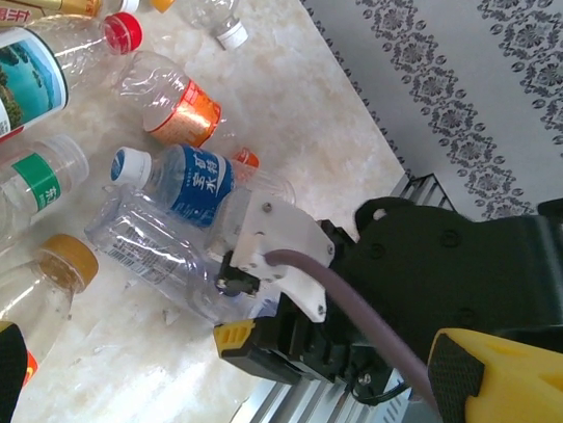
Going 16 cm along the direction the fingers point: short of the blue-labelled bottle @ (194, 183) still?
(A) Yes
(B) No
(A) Yes

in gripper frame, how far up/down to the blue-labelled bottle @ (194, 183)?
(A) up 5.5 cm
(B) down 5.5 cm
(B) down 5.5 cm

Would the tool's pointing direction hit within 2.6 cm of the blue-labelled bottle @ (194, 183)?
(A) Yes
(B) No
(B) No

